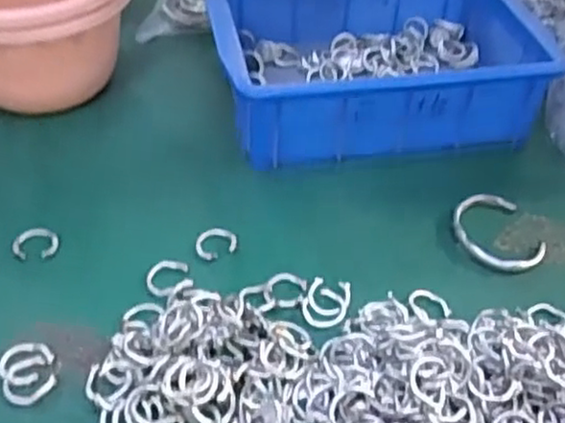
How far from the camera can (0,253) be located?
42.6 cm

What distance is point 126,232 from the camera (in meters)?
0.443

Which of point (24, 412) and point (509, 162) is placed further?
point (509, 162)

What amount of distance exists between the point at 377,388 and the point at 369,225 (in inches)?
5.47

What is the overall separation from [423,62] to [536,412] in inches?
12.99

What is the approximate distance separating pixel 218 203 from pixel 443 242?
0.152 metres

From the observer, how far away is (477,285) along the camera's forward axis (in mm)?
420

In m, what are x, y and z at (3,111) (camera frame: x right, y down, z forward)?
(-0.209, -0.075, 0.530)

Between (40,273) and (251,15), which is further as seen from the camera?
(251,15)

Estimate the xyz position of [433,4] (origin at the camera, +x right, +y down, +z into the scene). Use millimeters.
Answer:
(133, -183, 603)

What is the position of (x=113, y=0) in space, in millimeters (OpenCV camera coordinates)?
(-118, -148, 492)

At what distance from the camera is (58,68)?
490 mm

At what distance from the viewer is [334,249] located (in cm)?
43.9

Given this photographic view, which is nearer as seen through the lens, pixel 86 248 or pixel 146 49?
pixel 86 248

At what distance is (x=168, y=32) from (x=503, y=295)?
38.0 cm

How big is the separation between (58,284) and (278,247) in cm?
13.4

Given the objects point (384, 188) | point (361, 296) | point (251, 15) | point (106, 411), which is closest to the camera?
point (106, 411)

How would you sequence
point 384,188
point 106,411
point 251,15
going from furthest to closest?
point 251,15, point 384,188, point 106,411

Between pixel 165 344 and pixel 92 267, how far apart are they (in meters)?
0.090

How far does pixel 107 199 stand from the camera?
46.4 cm

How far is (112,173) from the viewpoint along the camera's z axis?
0.483m

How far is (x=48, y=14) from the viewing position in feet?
1.529

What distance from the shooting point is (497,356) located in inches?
13.56
